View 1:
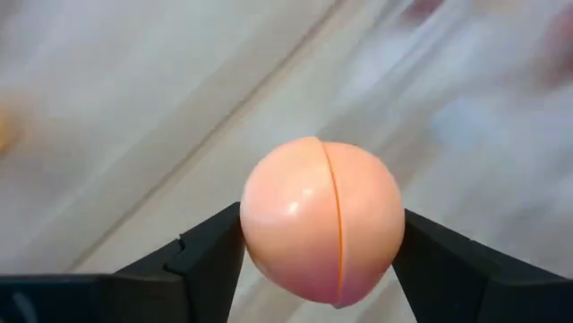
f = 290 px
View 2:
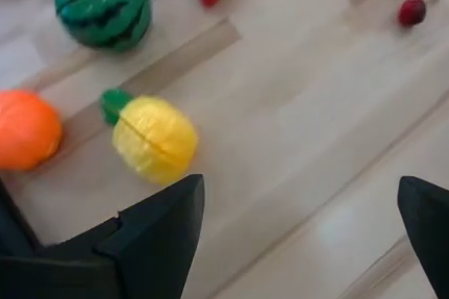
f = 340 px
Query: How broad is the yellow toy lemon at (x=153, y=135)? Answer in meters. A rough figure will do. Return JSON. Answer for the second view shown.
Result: {"result_m": 0.05}
